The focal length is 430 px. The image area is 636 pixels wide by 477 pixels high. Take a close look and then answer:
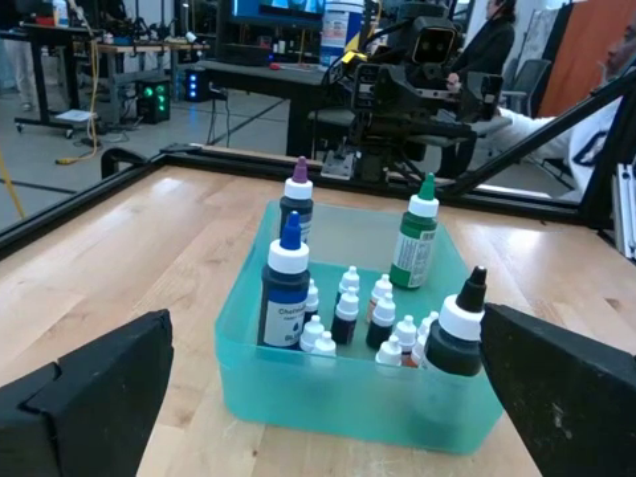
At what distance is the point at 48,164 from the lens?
275.0 cm

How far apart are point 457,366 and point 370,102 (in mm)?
379

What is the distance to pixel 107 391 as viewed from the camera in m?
0.071

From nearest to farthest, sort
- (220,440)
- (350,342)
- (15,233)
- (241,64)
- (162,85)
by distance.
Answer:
(220,440) < (350,342) < (15,233) < (241,64) < (162,85)

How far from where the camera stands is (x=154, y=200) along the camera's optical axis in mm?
597

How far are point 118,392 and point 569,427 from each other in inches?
3.21

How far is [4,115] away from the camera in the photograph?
3.752 metres

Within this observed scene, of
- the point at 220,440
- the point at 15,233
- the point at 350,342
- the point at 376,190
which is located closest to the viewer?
the point at 220,440

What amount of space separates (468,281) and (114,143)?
3445mm

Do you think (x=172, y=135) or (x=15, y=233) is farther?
(x=172, y=135)

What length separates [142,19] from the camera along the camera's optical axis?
11.458ft

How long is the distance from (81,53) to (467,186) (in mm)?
3694

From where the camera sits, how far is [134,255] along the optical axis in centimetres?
45.0

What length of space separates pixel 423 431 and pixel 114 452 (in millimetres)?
230

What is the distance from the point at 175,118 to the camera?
4.006m

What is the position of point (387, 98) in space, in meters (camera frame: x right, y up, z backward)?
(0.083, 0.170, -0.530)

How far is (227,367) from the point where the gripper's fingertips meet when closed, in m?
0.164

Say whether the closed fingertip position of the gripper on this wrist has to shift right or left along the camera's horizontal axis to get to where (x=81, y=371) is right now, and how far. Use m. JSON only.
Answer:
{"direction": "left", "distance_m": 0.040}

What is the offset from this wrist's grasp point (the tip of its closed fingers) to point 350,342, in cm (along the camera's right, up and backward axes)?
(2.5, -6.7, -25.2)

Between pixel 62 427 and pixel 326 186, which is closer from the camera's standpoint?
pixel 62 427

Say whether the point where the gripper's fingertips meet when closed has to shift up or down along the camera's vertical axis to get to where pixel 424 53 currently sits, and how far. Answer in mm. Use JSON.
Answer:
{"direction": "up", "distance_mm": 250}

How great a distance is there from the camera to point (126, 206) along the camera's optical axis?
0.565m

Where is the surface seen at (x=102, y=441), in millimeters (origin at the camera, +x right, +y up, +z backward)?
(-37, -35, -69)

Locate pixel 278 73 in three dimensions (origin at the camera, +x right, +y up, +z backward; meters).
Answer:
(-0.106, 0.440, -1.142)

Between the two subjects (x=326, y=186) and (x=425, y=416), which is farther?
(x=326, y=186)

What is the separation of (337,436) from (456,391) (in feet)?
0.267

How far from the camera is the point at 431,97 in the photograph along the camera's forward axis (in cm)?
54.4
